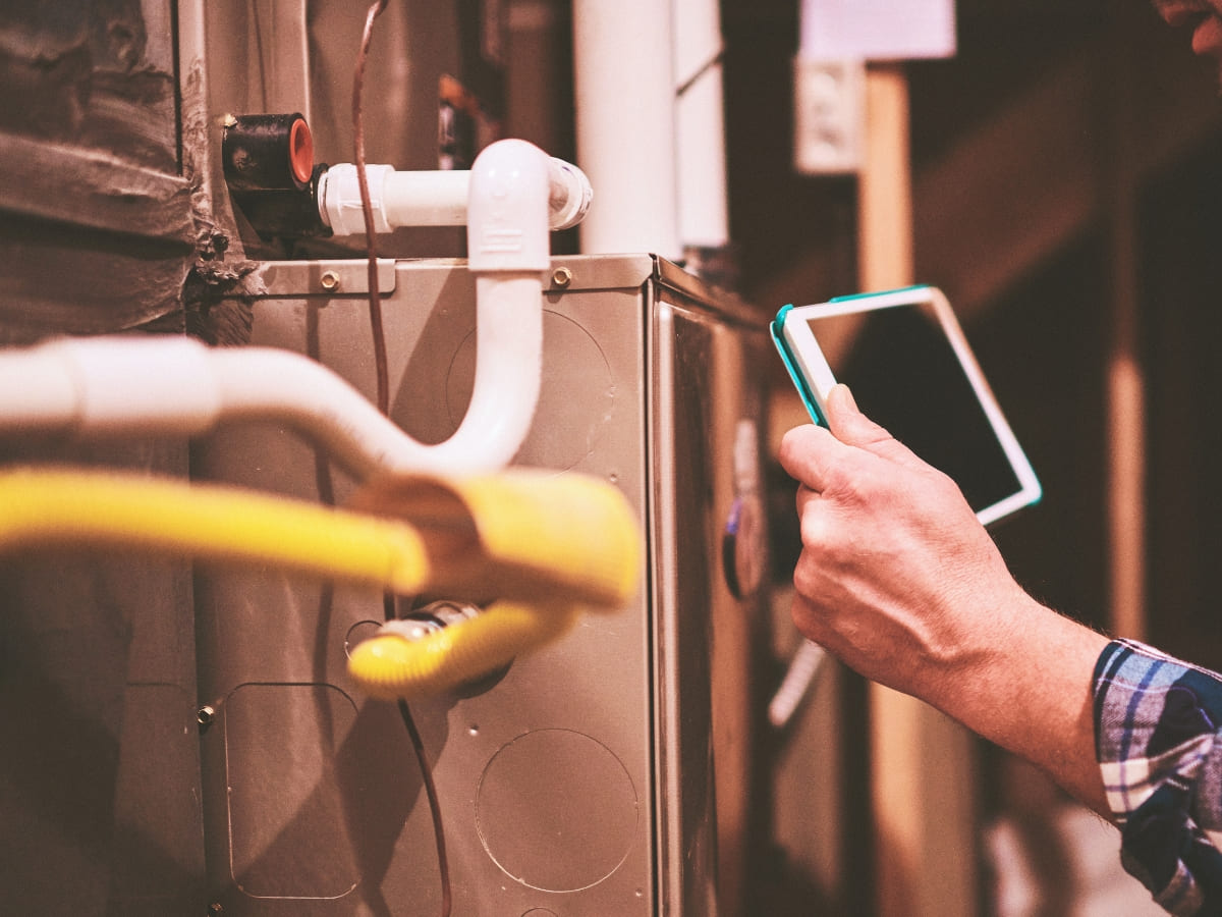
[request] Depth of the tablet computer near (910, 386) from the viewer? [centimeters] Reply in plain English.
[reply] Measured from the camera, the tablet computer near (910, 386) is 70.5 cm away.
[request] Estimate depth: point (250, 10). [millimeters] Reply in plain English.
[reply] From where the picture was taken, point (250, 10) is about 610 mm away.
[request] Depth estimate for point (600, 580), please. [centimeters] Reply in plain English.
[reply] Point (600, 580) has a depth from the camera of 39.6 cm.
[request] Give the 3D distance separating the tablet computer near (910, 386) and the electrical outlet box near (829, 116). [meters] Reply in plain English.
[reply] The distance separating the tablet computer near (910, 386) and the electrical outlet box near (829, 116) is roughly 0.460 m.
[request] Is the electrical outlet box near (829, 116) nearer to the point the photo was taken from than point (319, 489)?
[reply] nope
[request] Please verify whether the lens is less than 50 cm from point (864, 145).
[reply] nope
